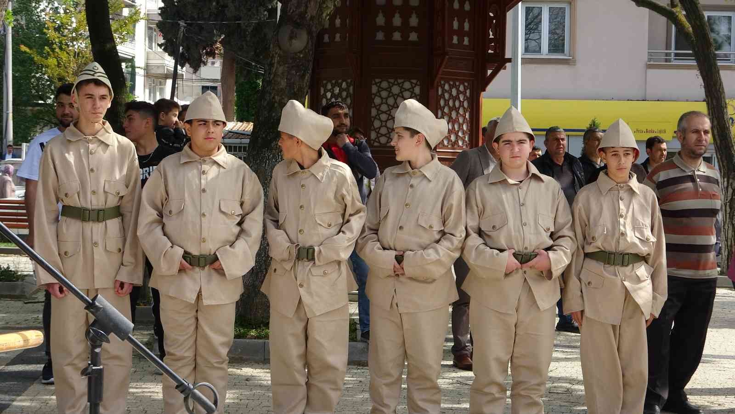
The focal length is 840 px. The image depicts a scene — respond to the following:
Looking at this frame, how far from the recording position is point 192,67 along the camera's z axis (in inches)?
1276

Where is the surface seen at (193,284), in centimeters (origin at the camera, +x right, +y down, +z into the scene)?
(-105, 47, 509)

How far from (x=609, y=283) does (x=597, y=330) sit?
33 cm

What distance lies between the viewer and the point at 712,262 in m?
5.89

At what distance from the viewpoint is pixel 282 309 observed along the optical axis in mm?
5262

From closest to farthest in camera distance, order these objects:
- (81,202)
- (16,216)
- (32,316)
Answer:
(81,202)
(32,316)
(16,216)

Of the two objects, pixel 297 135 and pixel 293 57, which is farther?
pixel 293 57

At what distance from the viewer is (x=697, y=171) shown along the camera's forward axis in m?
5.89

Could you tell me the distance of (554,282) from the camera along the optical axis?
5293 mm

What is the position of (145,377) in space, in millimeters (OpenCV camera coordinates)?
(-1756, 1352, 6660)

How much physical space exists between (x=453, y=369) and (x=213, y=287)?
106 inches

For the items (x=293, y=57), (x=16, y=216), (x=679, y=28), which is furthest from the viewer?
(x=16, y=216)

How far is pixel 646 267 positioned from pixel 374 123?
15.5 ft

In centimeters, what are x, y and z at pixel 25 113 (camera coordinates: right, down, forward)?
(-1565, -426, 3847)

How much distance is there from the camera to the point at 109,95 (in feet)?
17.5

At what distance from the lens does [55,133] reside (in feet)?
21.9

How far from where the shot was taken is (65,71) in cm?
3331

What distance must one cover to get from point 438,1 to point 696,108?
17178 mm

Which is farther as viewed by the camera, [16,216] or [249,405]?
[16,216]

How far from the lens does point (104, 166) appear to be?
17.0 feet

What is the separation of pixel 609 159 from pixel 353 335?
329cm

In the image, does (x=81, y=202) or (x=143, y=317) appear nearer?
(x=81, y=202)

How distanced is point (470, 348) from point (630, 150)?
252 centimetres
